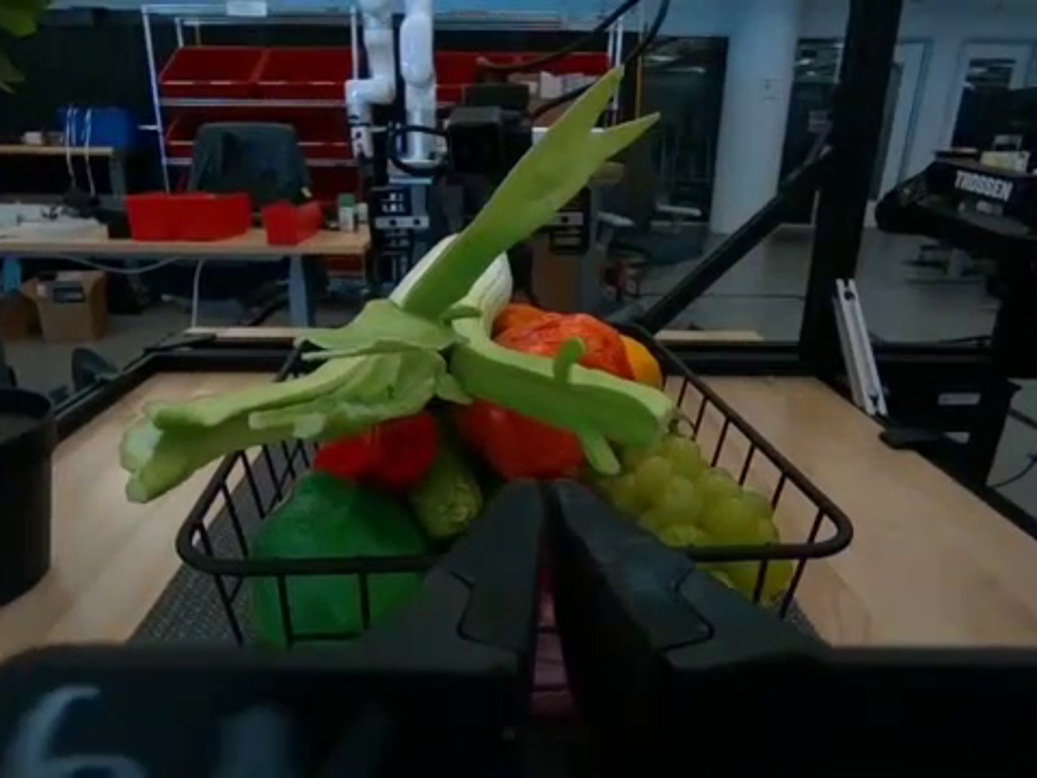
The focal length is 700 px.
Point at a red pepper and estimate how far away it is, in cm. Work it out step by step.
Location: (383, 457)
Edge pixels: (326, 473), (435, 445)
Size in the image = sqrt((435 - 326)**2 + (473 - 445)**2) = 113 px
Real size ~ 4.3 cm
Depth = focal length * real size / size in the image = 700 * 4.3 / 113 = 26.6 cm
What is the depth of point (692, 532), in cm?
24.5
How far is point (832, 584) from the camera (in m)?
0.41
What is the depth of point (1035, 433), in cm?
267.7
